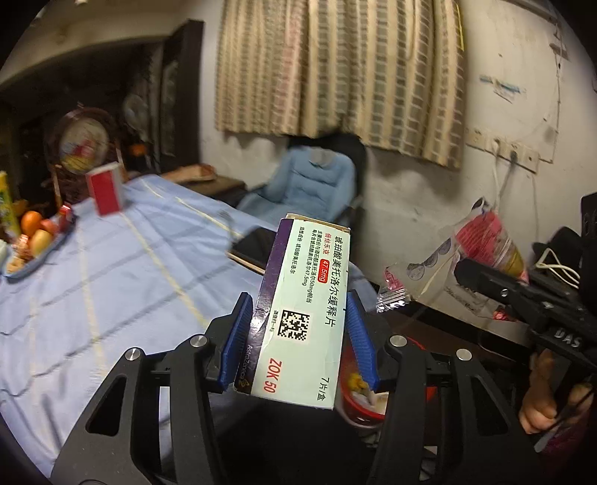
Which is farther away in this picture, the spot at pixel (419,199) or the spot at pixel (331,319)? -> the spot at pixel (419,199)
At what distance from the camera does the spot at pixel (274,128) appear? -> about 1.031 m
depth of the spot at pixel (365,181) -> about 1.041 m
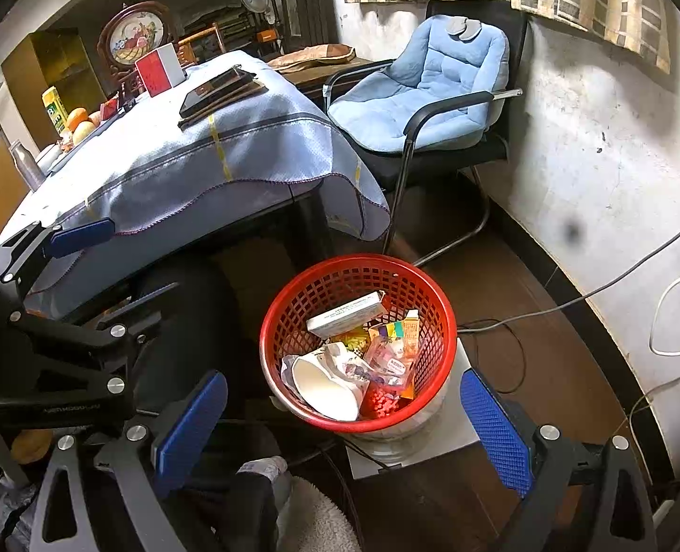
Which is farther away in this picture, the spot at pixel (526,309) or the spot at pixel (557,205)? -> the spot at pixel (526,309)
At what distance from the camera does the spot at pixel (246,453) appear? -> about 0.260 m
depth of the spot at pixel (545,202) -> about 0.741 m
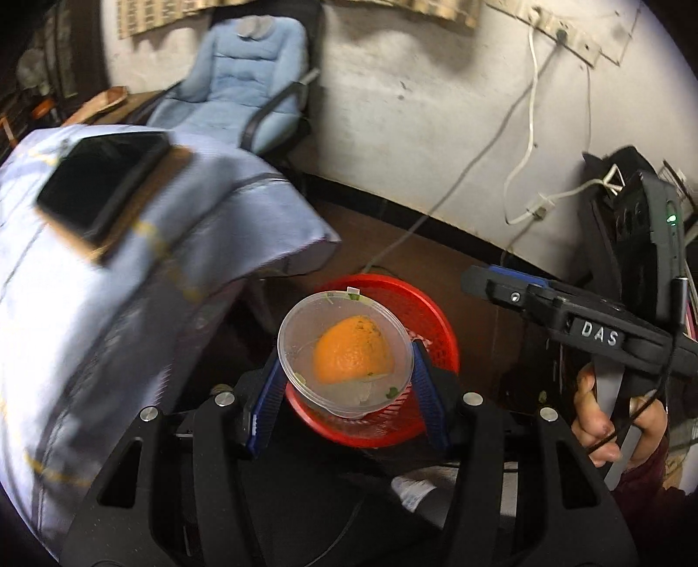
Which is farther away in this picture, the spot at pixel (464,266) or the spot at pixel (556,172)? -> the spot at pixel (464,266)
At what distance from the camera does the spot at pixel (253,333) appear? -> about 0.369 m
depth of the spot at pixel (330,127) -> about 0.859 m
